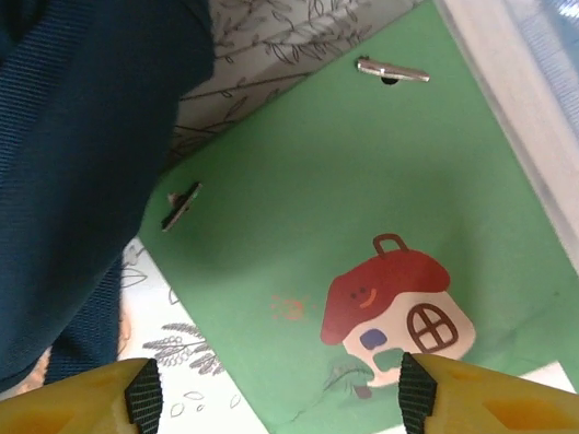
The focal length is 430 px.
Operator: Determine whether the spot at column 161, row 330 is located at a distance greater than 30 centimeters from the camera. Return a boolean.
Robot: False
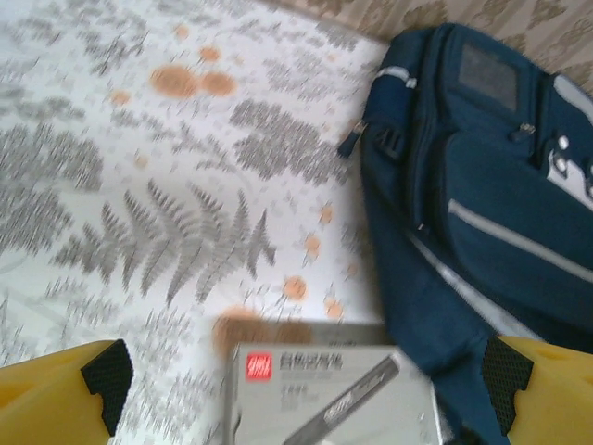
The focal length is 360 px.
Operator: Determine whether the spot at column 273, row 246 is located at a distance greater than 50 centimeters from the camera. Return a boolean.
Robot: False
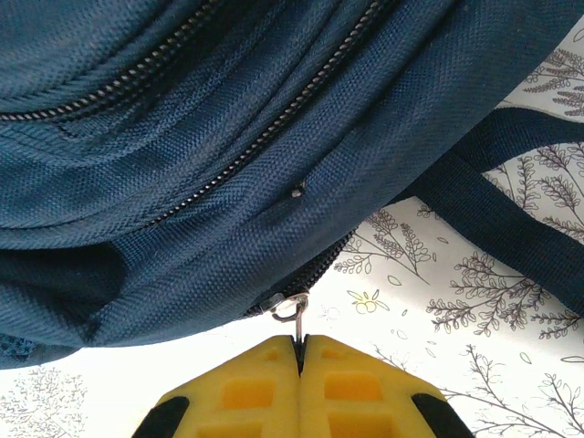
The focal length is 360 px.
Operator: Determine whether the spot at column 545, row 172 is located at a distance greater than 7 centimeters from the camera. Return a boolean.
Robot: True
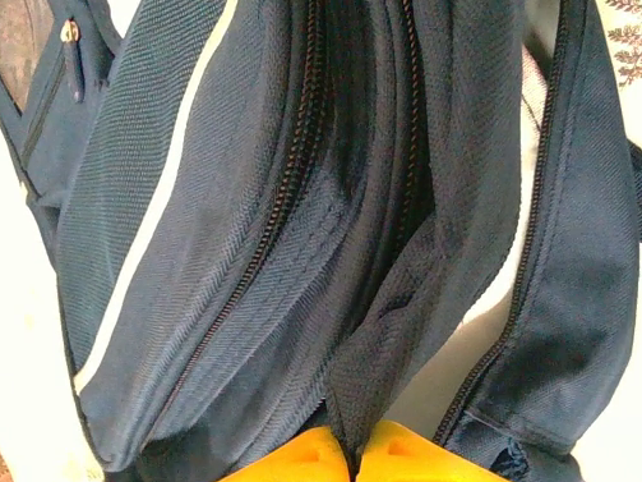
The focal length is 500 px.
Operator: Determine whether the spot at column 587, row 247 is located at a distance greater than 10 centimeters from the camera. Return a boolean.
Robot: True
